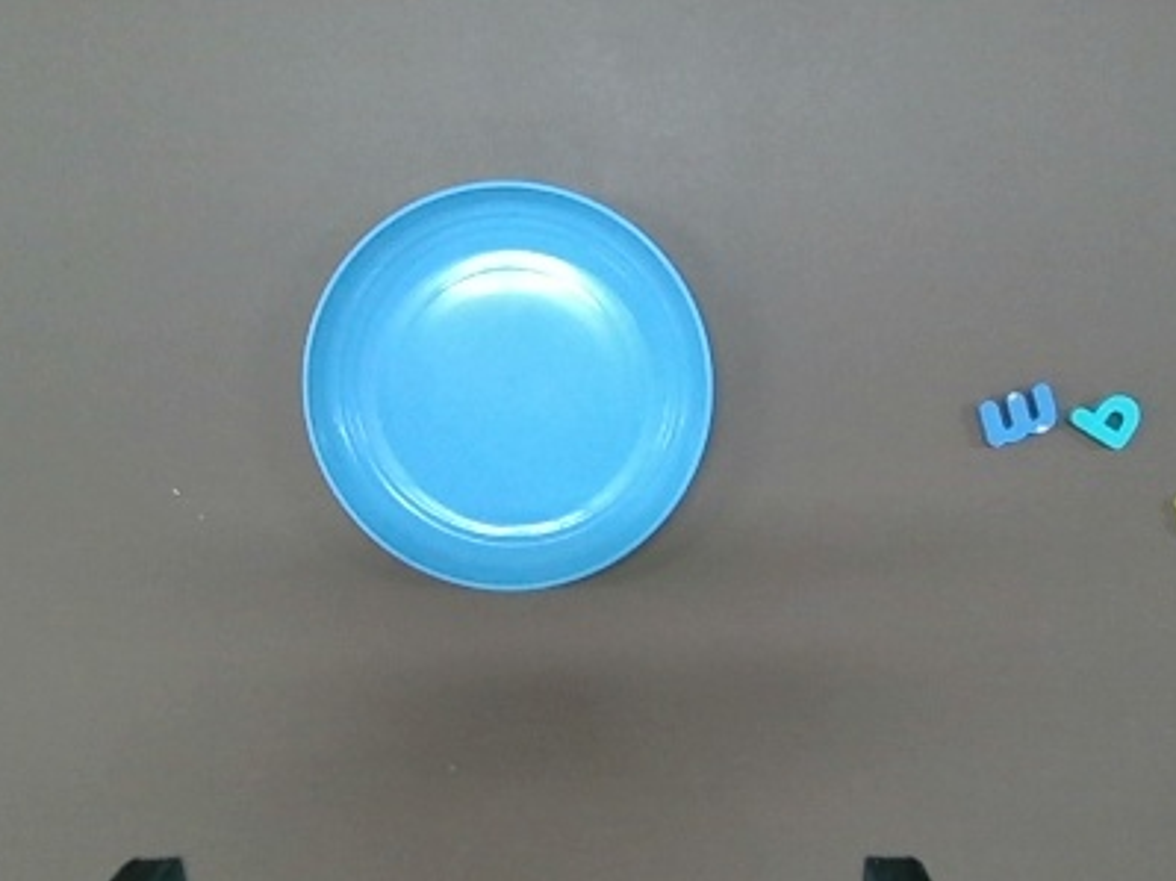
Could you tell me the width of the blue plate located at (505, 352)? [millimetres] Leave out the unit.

196

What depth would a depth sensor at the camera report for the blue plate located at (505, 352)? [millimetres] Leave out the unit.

562

